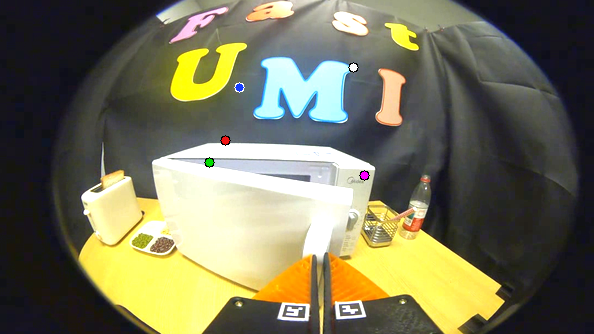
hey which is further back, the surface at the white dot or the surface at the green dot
The farther one is the surface at the white dot.
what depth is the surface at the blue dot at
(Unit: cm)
The depth is 58.3 cm.
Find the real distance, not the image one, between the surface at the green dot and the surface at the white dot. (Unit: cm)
About 65.2 cm.
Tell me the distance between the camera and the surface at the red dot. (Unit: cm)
Its depth is about 61.7 cm.
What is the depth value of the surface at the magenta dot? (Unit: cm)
It's 29.6 cm away.
